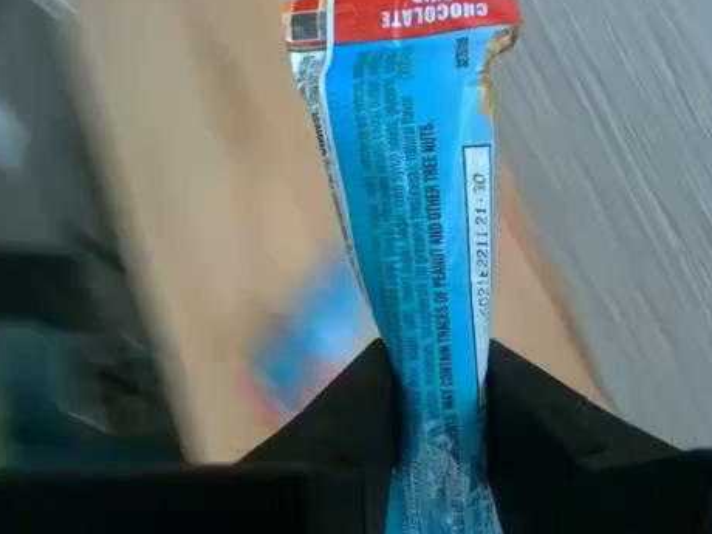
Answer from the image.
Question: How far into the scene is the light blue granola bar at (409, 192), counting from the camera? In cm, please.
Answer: Approximately 7.5 centimeters.

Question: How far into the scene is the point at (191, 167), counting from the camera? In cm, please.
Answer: Approximately 28.8 centimeters.

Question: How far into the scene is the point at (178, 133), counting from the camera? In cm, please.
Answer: Approximately 29.5 centimeters.

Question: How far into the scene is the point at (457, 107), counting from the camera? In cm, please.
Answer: Approximately 7.3 centimeters.

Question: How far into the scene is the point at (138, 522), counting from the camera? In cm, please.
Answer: Approximately 3.5 centimeters.

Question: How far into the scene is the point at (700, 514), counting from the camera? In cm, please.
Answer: Approximately 3.6 centimeters.

